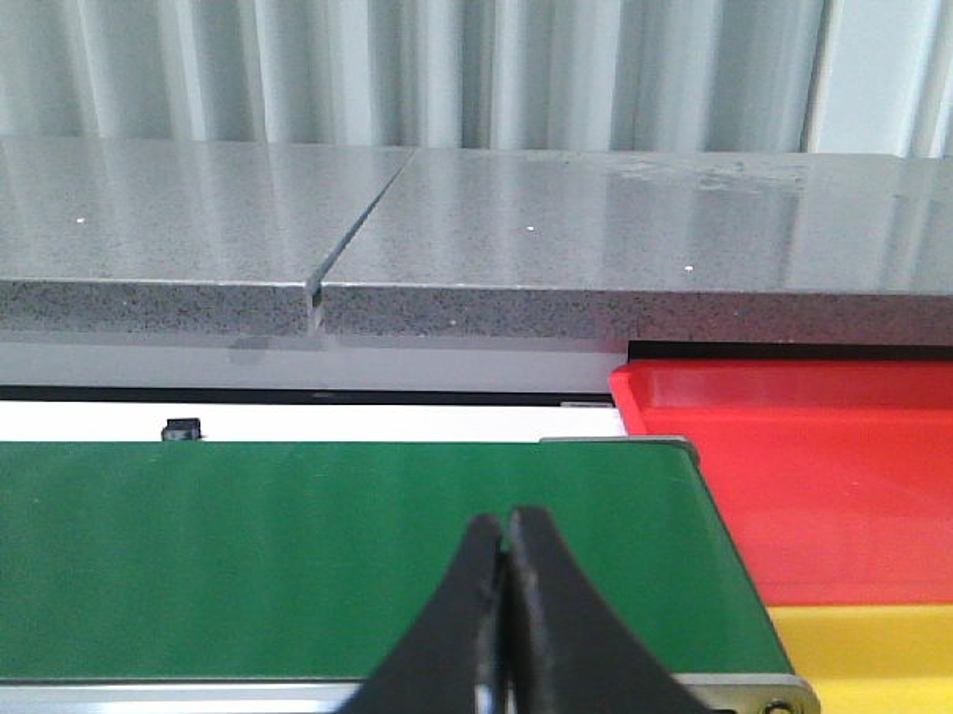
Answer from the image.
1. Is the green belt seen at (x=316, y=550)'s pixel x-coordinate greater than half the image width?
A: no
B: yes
A
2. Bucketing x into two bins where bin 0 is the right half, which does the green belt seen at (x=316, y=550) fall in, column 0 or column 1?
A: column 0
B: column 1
B
